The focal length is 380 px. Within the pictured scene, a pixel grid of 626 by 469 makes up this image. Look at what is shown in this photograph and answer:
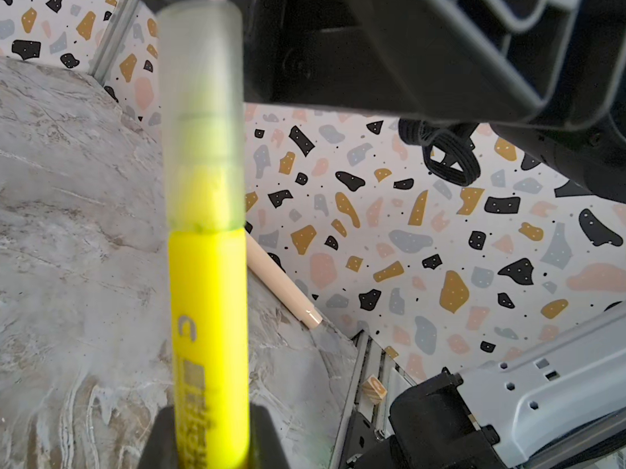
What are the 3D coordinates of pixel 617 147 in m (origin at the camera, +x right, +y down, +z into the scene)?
(0.115, -0.033, 0.185)

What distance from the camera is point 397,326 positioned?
0.732 metres

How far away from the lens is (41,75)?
1.800 ft

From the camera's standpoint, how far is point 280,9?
114 millimetres

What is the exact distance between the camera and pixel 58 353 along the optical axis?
0.281 meters

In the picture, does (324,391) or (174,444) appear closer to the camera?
(174,444)

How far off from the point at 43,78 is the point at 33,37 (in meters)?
0.091

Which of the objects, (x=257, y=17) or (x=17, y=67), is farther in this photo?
(x=17, y=67)

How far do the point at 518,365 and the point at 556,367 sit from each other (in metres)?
0.025

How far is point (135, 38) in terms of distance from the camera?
720mm

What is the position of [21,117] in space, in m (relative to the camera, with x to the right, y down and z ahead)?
(-0.393, -0.148, 0.440)

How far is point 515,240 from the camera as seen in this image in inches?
26.30

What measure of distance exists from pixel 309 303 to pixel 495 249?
29.8cm

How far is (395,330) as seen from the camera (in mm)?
733

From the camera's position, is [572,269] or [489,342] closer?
[572,269]

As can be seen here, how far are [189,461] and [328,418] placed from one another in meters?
0.456

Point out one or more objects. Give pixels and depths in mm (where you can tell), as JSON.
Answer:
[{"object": "translucent cap", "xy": [203, 109]}, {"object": "yellow pen", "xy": [209, 328], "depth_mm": 65}, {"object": "thick beige handle", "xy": [275, 281], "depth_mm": 586}]

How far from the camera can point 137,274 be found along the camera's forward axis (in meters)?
0.410
